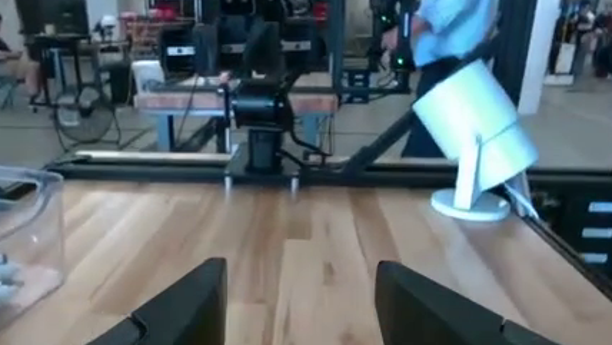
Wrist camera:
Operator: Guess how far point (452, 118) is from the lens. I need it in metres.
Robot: 0.624 m
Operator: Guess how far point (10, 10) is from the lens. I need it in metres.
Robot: 3.915 m
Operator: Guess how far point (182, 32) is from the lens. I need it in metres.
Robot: 0.556 m
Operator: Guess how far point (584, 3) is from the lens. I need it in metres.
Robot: 3.976 m
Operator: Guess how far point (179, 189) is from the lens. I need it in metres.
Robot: 0.739 m
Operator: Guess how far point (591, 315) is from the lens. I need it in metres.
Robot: 0.433 m
